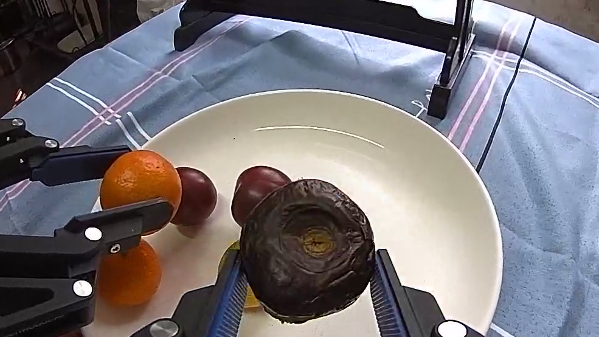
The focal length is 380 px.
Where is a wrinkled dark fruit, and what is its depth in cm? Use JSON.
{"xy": [305, 240], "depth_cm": 11.0}
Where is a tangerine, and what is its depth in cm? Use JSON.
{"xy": [143, 174], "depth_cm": 17.1}
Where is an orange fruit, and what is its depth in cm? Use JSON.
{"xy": [129, 276], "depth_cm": 18.3}
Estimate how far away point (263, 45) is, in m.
0.42
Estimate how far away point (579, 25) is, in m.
0.75
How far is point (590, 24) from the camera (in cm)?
72.6
